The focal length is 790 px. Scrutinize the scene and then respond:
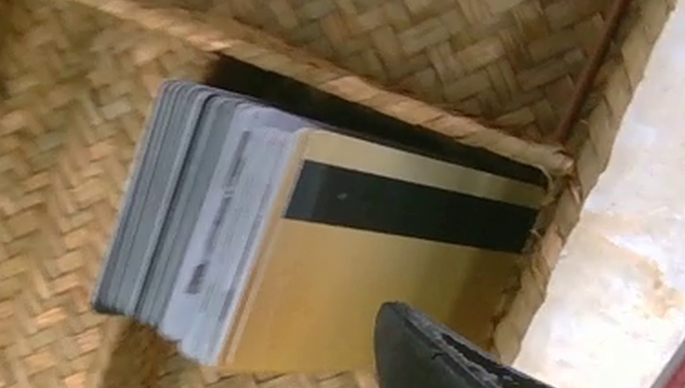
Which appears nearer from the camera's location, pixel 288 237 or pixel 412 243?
pixel 288 237

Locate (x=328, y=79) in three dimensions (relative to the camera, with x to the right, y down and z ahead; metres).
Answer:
(-0.003, -0.024, 0.166)

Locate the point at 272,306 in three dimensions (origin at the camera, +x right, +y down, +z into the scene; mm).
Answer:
(-15, 24, 166)

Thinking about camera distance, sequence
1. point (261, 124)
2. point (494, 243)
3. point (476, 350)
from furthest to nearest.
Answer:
point (494, 243) > point (261, 124) > point (476, 350)

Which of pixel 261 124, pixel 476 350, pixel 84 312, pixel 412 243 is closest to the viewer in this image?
pixel 476 350

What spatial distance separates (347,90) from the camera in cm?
16.5

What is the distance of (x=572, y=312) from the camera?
227 millimetres

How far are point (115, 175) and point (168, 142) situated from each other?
0.270ft

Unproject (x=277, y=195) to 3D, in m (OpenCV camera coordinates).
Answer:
(-0.013, 0.000, 0.159)

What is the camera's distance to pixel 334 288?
0.578 feet

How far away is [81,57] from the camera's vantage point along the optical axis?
0.236 m

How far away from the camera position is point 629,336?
0.741 ft

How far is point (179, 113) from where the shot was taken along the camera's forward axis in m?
0.163

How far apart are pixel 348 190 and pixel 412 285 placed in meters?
0.038

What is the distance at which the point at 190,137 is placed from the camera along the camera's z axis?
6.41 inches

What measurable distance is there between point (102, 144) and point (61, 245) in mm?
36

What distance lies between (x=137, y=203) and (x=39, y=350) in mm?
112

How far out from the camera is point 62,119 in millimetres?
239

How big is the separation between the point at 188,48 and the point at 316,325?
0.098m

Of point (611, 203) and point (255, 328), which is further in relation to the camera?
point (611, 203)

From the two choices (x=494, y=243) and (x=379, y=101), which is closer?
(x=379, y=101)

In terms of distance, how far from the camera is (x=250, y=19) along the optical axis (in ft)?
0.745

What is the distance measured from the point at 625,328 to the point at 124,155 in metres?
0.150
